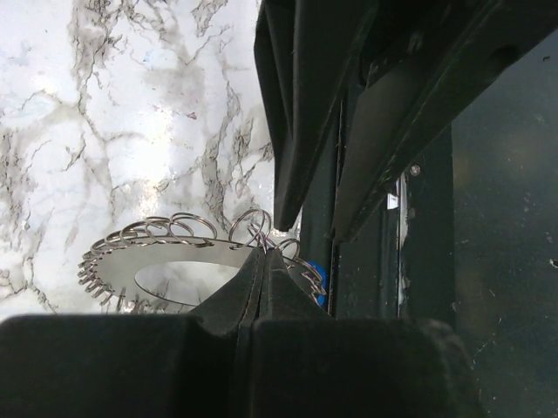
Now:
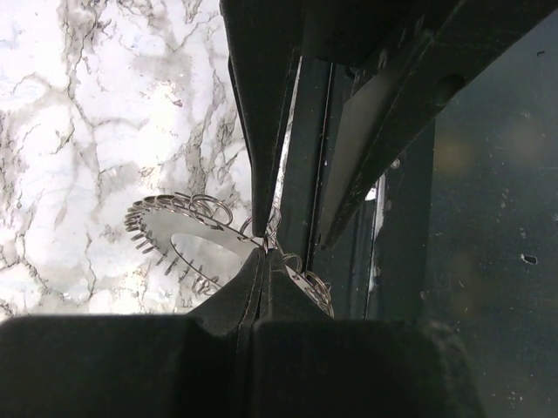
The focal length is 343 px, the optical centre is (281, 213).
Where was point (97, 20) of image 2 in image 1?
[108, 35]
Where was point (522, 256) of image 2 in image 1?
[551, 261]
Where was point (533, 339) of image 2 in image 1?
out of view
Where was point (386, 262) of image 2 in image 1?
[414, 272]
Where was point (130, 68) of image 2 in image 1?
[142, 82]
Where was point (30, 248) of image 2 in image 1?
[39, 272]
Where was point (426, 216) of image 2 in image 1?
[451, 223]
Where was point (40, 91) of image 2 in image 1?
[50, 107]
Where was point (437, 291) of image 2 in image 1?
[468, 301]
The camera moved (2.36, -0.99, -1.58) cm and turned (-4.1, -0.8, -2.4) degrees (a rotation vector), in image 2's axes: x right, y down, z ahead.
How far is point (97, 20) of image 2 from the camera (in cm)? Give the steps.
Match in image 1: (108, 35)
Lens distortion: small
Corrected for the turn = (108, 35) rotated by (4.1, 0.8, 2.4) degrees = (115, -3)
Shift in y = -3 - 20 = -23 px
Pixels from centre = -3 - 213 = -216 px
Depth = (focal length · move down - pixels from centre · move ahead) / shift = (343 · (-0.99) - (-216) · (-1.58)) / (-23) = (-339.57 - 341.28) / (-23) = -680.85 / (-23) = 29.6 cm
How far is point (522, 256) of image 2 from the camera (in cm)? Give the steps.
Match in image 1: (551, 261)
Lens distortion: small
Corrected for the turn = (551, 261) rotated by (4.1, 0.8, 2.4) degrees = (555, 248)
Shift in x = 555 - 522 = 33 px
Pixels from centre = 555 - 281 = 274 px
Depth = (focal length · move right - pixels from centre · move ahead) / shift = (343 · 2.36 - 274 · (-1.58)) / 33 = (809.48 - (-432.92)) / 33 = 1242.4 / 33 = 37.6 cm
